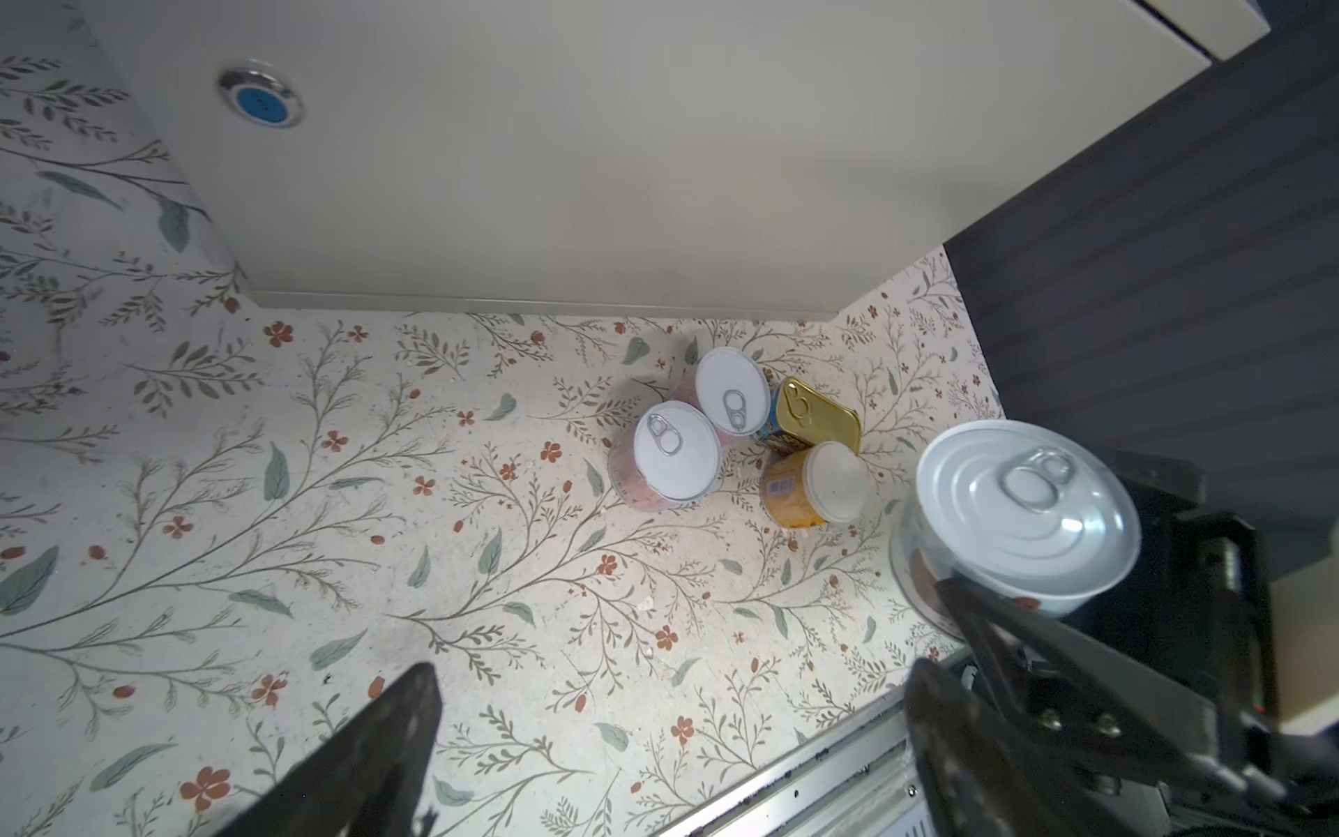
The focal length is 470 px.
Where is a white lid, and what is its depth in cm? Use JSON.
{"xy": [676, 446], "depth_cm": 36.4}
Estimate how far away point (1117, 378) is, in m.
0.613
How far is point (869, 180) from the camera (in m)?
0.323
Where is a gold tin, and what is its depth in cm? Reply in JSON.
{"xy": [806, 420], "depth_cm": 44.5}
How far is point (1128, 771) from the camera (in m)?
0.158
